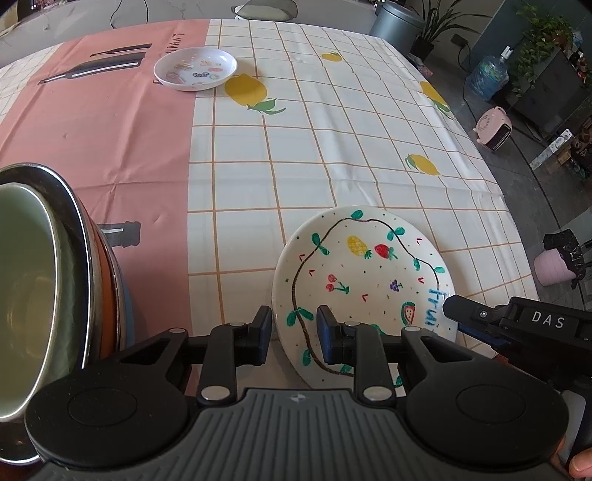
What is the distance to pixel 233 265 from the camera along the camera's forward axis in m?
0.18

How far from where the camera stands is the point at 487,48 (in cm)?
138.9

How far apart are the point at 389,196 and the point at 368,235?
0.223ft

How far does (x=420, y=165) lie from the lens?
0.927ft

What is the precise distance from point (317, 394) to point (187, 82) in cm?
30.9

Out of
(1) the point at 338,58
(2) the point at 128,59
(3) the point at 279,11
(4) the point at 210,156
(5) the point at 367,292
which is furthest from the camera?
(3) the point at 279,11

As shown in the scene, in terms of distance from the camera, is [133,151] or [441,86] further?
[441,86]

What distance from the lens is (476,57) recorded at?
4.893ft

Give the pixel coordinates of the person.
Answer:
(581, 463)

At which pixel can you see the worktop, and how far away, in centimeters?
[333, 155], 24.9 centimeters

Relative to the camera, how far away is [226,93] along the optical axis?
0.25 m

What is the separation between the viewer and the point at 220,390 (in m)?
0.06

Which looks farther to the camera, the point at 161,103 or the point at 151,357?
the point at 161,103

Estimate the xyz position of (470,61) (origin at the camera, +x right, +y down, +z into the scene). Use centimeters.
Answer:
(142.2, -152.6, 154.6)

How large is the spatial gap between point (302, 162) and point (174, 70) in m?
0.20

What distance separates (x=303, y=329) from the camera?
0.538 ft

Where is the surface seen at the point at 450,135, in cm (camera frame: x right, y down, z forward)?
(22.8, -16.6, 34.0)

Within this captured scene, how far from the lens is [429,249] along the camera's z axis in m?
0.20

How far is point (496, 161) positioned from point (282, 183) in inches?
61.46
